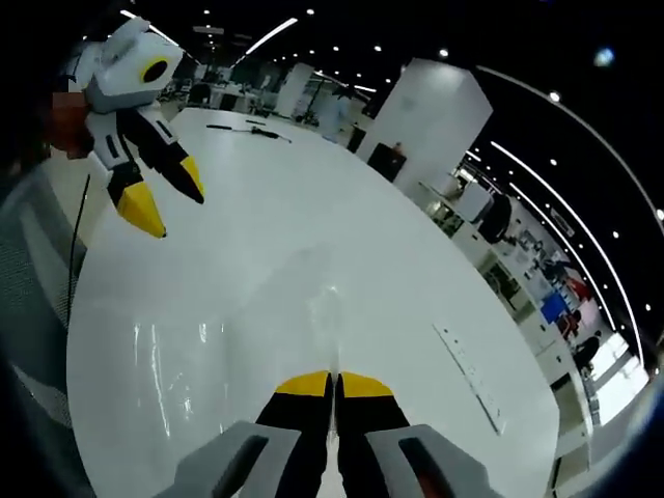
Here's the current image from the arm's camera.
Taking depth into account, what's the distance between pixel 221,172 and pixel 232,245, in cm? 27.3
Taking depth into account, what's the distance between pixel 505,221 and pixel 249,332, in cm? 251.2
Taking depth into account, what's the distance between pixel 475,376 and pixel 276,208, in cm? 56.1
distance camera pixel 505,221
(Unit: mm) 1755
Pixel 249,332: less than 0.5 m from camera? Yes.
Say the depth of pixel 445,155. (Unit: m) 2.313
